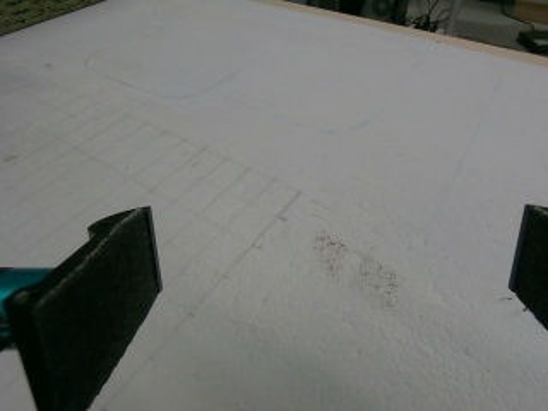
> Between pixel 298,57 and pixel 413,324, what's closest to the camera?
pixel 413,324
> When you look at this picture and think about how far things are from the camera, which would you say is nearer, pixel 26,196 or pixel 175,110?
pixel 26,196
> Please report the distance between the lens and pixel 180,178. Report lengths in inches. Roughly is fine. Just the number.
9
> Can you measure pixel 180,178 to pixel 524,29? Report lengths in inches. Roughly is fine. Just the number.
95
